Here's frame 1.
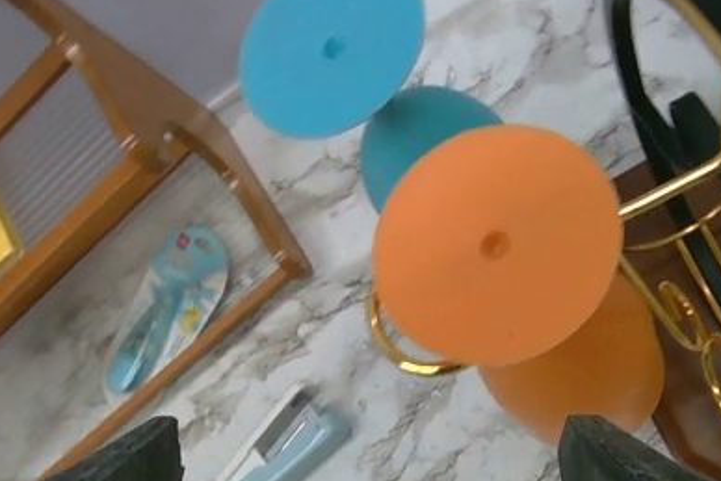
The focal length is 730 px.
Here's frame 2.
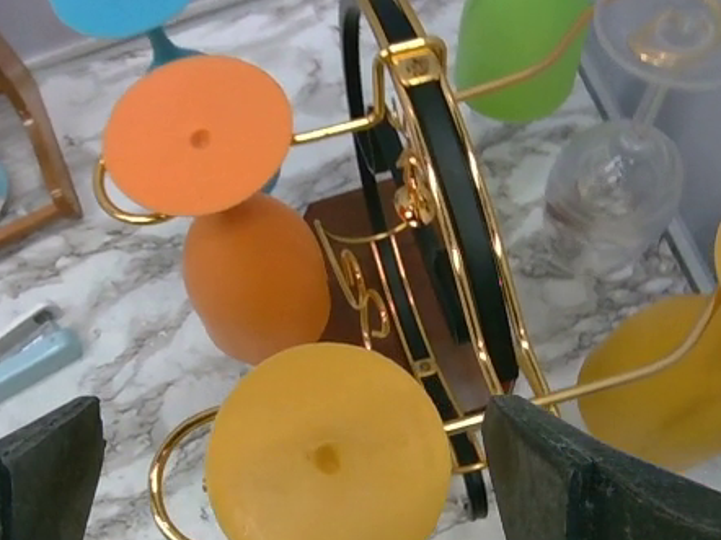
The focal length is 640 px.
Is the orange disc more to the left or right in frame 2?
left
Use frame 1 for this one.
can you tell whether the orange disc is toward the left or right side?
right
